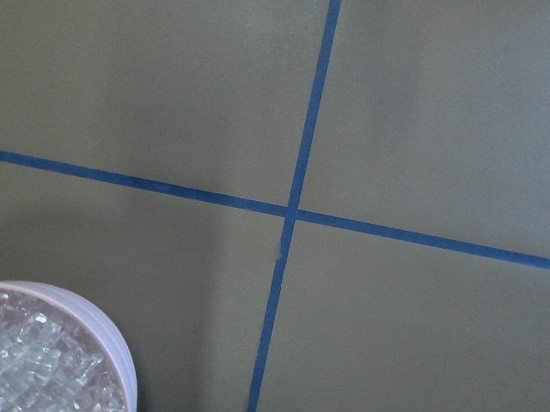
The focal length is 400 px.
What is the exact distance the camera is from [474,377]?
0.39 metres

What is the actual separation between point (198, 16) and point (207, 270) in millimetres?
236

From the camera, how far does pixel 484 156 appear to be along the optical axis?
374 millimetres

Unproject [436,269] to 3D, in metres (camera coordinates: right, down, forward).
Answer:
(0.153, 0.062, 0.379)

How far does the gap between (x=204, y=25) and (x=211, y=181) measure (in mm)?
144

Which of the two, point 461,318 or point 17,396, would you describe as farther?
point 461,318

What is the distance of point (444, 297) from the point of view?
1.248 ft

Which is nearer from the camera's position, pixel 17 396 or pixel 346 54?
pixel 17 396

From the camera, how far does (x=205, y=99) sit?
36.8 cm

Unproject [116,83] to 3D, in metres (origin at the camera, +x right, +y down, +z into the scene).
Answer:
(-0.147, -0.112, 0.366)

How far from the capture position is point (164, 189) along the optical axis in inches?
14.62

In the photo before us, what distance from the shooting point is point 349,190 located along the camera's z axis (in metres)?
0.37

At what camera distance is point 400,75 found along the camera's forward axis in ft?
1.21

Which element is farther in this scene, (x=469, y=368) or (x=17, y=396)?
(x=469, y=368)

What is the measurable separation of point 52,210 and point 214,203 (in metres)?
0.15

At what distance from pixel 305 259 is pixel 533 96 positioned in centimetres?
26.4

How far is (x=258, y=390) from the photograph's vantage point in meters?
0.38

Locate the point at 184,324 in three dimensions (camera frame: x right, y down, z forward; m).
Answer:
(-0.087, 0.113, 0.377)

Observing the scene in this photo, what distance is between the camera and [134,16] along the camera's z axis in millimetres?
364

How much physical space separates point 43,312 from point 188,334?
125 millimetres

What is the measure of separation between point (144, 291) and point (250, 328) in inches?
4.17
